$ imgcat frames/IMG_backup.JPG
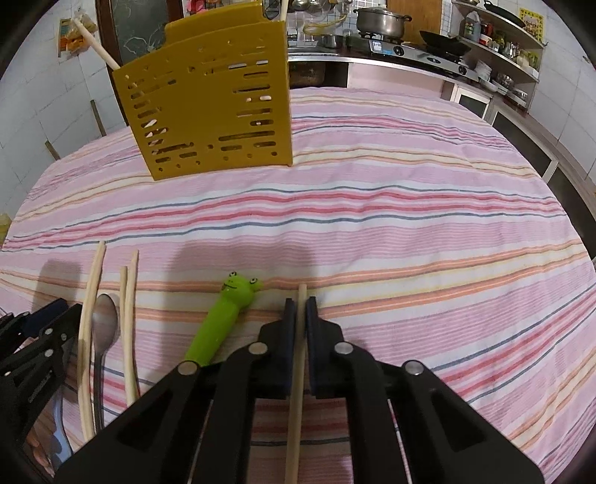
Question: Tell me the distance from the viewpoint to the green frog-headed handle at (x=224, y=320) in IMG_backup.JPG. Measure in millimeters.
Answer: 110 millimetres

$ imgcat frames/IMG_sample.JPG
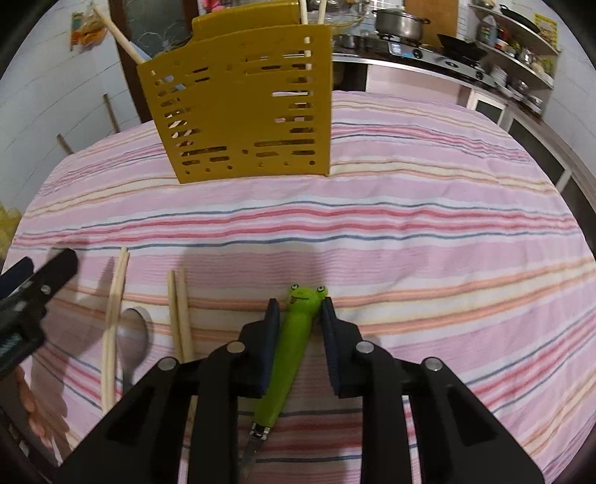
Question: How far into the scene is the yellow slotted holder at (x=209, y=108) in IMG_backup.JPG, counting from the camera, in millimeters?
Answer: 151 millimetres

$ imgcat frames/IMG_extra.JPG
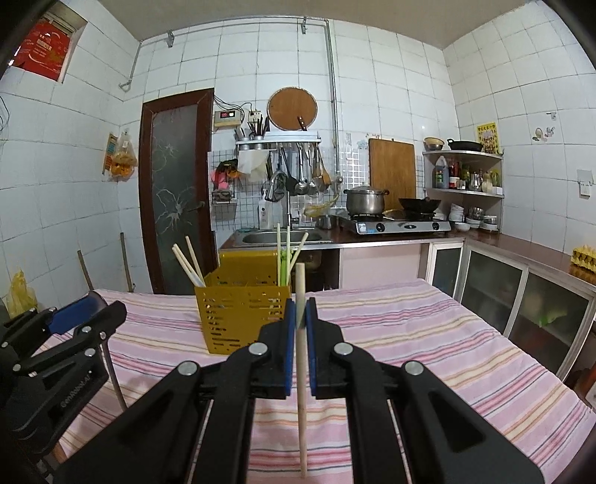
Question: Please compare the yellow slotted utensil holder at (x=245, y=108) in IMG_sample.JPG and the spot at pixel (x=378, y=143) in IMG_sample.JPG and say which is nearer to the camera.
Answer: The yellow slotted utensil holder at (x=245, y=108) in IMG_sample.JPG

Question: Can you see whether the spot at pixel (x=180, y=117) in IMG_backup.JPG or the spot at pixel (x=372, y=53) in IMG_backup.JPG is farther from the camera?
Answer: The spot at pixel (x=372, y=53) in IMG_backup.JPG

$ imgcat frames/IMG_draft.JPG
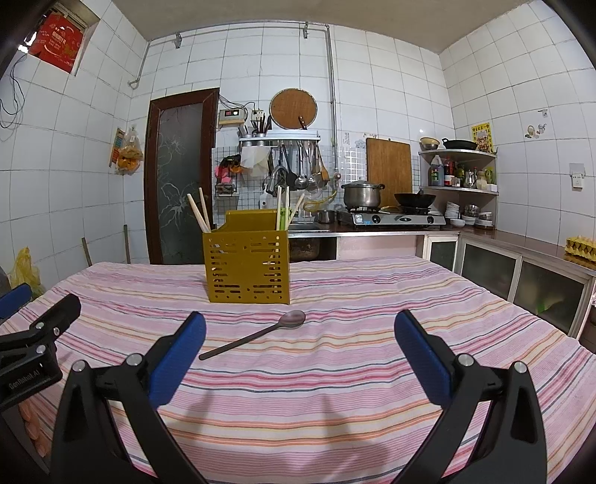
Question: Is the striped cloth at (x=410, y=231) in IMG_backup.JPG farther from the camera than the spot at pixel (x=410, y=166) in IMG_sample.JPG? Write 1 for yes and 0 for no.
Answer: 0

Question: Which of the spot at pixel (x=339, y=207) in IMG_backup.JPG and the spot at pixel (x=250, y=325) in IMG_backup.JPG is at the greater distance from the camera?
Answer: The spot at pixel (x=339, y=207) in IMG_backup.JPG

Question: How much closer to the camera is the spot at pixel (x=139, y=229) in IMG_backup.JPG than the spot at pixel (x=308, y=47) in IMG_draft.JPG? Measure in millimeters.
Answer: 1291 millimetres

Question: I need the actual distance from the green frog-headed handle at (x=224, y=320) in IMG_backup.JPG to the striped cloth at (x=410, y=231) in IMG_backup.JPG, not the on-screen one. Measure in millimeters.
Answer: 132 millimetres

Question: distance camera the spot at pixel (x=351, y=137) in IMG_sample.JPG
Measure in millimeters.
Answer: 228 millimetres

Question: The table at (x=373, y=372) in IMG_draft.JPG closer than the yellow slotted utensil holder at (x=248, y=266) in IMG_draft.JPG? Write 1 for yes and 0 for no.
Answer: 1

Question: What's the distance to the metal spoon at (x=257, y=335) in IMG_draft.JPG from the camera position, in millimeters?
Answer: 283 millimetres

